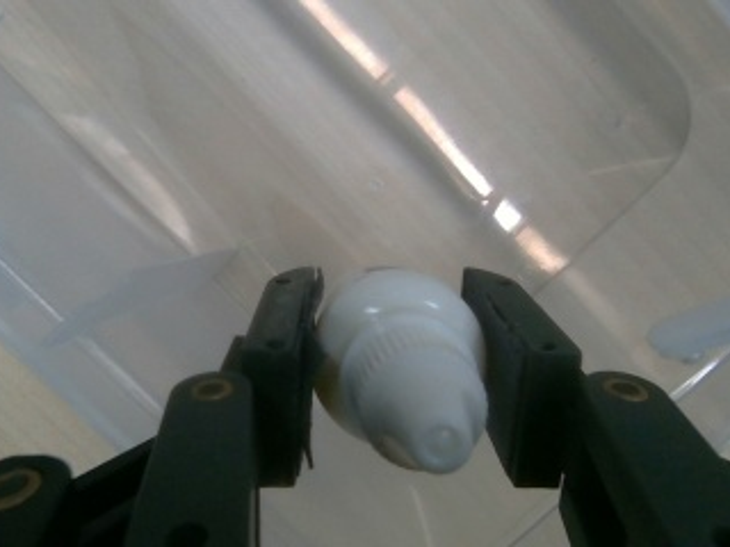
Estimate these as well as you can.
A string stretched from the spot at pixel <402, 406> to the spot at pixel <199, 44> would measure 6.5 inches.
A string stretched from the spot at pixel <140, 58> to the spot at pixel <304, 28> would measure 2.5 inches.
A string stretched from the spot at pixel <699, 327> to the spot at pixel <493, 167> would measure 4.1 inches.
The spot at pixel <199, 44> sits 7.1 inches from the camera.
